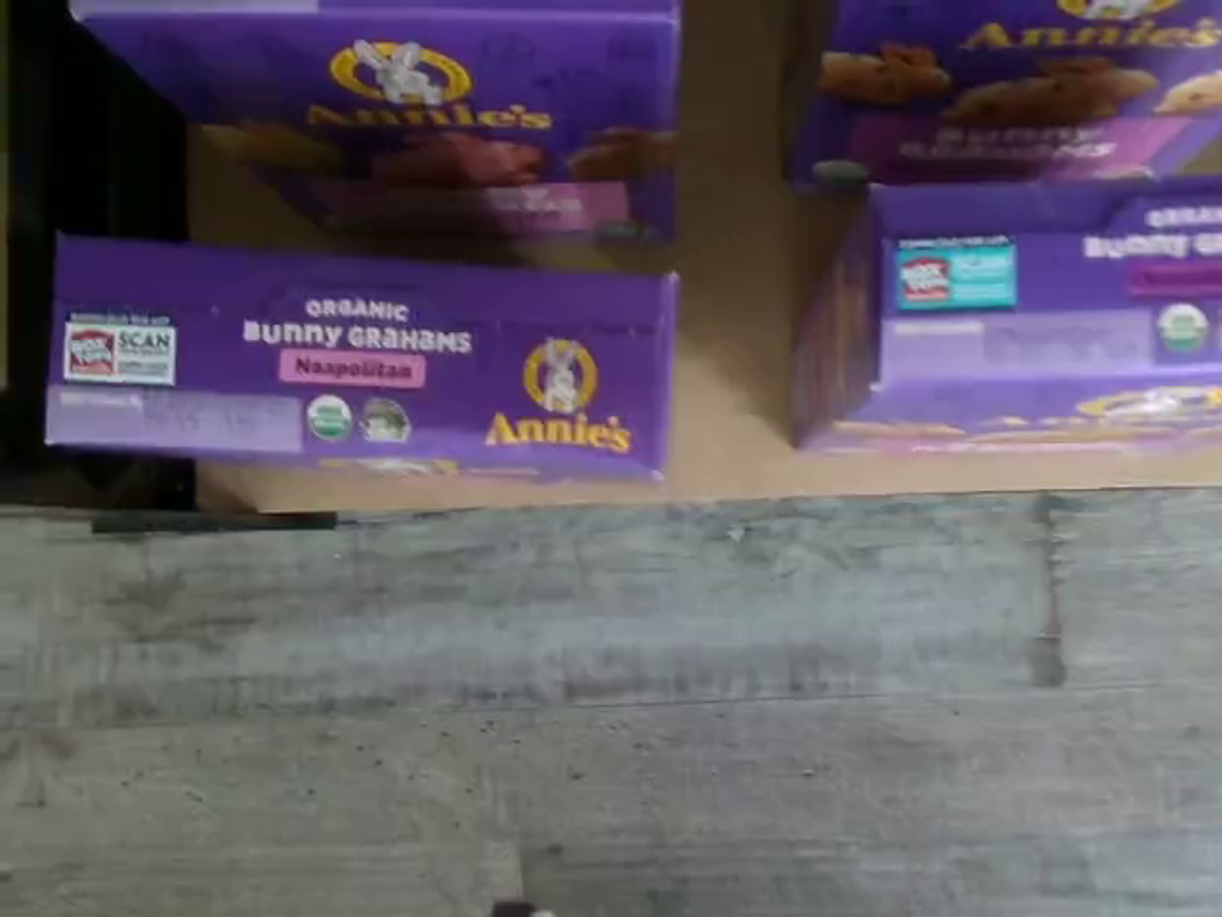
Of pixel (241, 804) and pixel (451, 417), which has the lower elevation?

pixel (241, 804)

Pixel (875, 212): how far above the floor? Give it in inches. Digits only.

11

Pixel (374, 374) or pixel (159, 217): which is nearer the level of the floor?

pixel (159, 217)

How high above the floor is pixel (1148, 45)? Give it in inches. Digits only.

8

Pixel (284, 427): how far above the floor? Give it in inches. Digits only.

11

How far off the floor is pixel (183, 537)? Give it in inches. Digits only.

0

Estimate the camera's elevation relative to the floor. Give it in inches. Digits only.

20

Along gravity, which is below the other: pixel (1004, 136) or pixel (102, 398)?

pixel (1004, 136)

